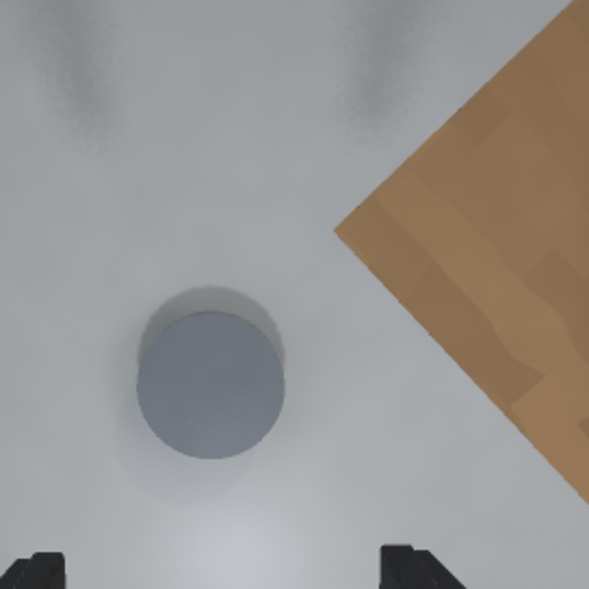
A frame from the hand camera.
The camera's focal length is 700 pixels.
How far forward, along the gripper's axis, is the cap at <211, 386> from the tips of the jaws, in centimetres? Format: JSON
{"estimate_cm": 13.2}
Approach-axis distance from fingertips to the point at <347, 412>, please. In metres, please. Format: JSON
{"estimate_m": 0.144}
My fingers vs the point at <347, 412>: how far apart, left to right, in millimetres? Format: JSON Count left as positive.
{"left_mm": -52}
